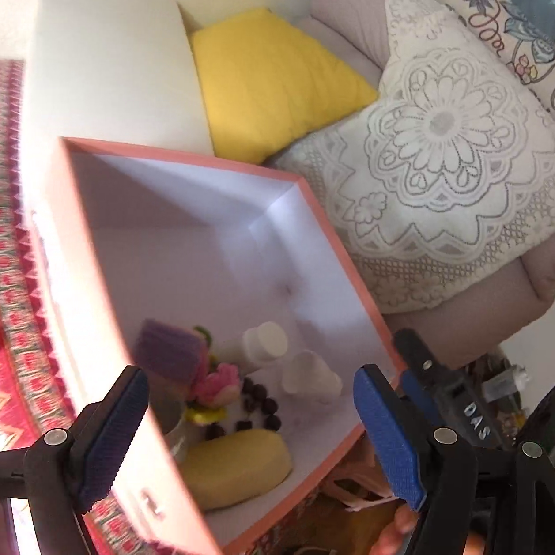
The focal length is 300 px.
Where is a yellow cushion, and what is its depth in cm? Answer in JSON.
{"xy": [272, 85], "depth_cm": 48.7}
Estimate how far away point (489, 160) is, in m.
0.360
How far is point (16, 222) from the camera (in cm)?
23.8
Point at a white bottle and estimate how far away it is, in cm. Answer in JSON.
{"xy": [262, 344], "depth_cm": 26.8}
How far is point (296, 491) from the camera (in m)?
0.172
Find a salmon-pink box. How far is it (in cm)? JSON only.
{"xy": [182, 239], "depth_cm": 37.6}
